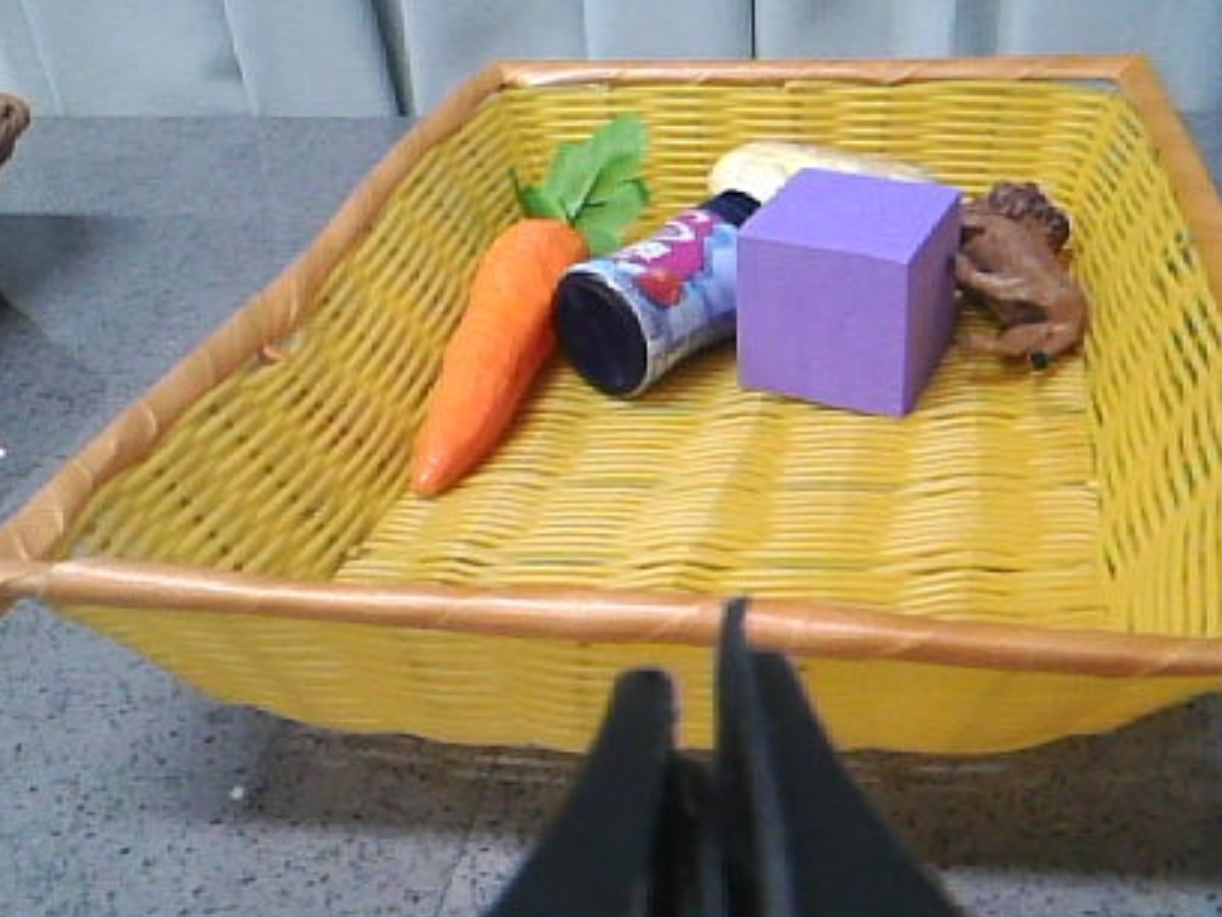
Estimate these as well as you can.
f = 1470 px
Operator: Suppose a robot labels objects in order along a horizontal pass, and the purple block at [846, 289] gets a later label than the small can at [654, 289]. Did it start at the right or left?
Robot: left
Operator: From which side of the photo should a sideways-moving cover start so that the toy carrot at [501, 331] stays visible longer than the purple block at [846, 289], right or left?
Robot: right
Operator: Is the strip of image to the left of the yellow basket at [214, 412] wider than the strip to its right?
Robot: no
